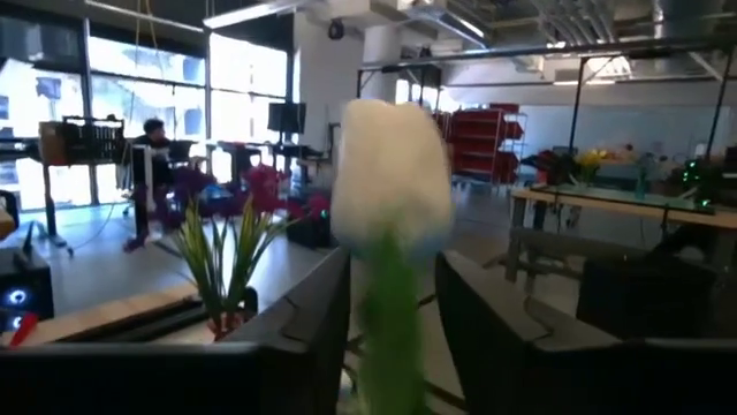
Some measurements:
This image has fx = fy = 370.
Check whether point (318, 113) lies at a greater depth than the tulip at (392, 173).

yes

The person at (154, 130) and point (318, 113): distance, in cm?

about 193.1 centimetres

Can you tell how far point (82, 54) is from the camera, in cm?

about 372.8 centimetres

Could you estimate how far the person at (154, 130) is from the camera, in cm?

about 397.1 centimetres

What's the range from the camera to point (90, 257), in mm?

about 2994 millimetres

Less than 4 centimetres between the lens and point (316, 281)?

no

